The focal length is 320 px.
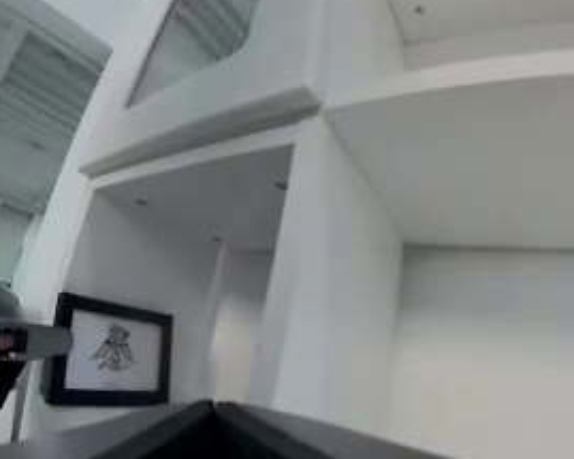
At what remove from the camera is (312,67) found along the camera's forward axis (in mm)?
172

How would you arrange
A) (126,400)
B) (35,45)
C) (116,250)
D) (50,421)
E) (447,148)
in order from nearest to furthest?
1. (447,148)
2. (50,421)
3. (126,400)
4. (116,250)
5. (35,45)

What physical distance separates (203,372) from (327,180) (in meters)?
0.39

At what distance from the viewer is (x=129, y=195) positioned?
1.022ft

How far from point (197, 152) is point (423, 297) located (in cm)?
27.7

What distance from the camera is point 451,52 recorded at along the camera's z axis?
41.8 cm

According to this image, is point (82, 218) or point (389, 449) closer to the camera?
point (389, 449)

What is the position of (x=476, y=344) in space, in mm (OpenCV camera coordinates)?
(195, 112, 301)

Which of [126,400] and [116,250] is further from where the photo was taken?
[116,250]

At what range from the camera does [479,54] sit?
1.305 ft

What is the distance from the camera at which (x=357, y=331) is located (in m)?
0.23

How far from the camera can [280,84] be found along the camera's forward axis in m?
0.18

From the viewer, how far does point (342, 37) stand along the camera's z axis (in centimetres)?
21.1

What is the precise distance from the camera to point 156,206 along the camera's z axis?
0.34 meters

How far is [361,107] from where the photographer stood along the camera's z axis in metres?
0.17

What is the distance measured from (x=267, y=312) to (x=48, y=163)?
4.00 m

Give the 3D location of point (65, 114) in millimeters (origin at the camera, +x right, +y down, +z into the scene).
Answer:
(-1881, -1040, 2269)

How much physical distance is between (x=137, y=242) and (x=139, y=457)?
331mm

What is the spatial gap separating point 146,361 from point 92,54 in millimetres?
1880

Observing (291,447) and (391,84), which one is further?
(391,84)

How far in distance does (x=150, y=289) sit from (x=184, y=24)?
0.32m

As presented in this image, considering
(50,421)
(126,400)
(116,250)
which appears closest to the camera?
(50,421)

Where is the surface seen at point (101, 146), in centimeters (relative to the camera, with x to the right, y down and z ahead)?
(-19.3, -9.1, 29.5)
